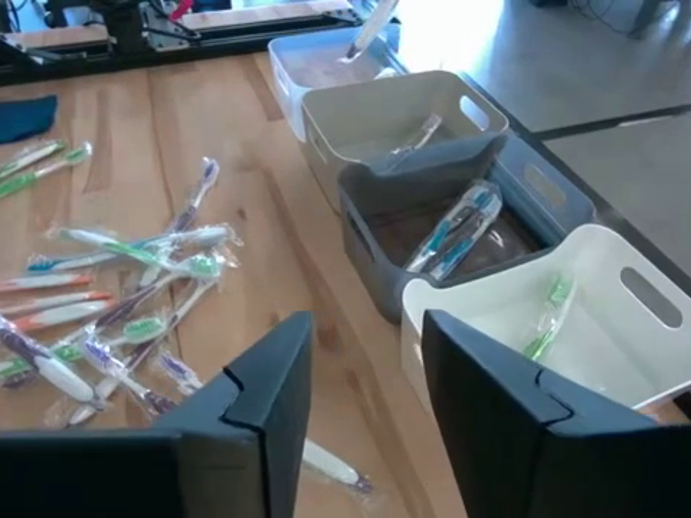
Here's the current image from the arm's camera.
Q: What's the camera's distance to the surface at 444,25 in centimetres? Roughly is fine. Tell me briefly.
A: The depth is 285 cm.
Q: I want to know how far the surface at 516,186 is from the camera. Use centimetres. Roughly is fine. Tell me briefly.
A: Around 48 cm.
Q: How far from the camera would you say the surface at 29,380 is in centimetres? Roughly is fine. Tell me briefly.
A: About 36 cm.
Q: Can you tell me whether the surface at 563,127 or the surface at 193,146 is closer to the camera? Tell me briefly.
A: The surface at 193,146 is in front.
